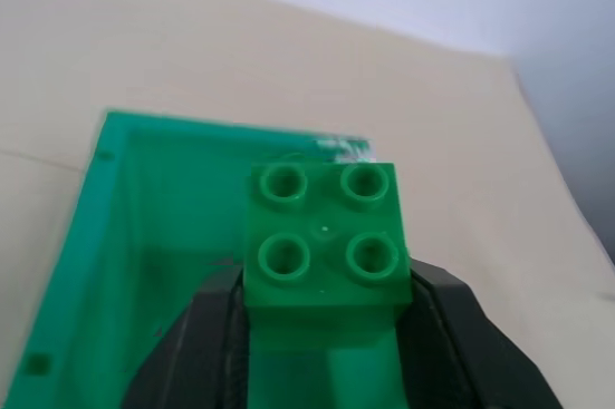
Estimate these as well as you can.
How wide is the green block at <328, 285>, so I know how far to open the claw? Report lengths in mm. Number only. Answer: 31
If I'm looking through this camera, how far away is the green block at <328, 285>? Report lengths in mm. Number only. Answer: 81
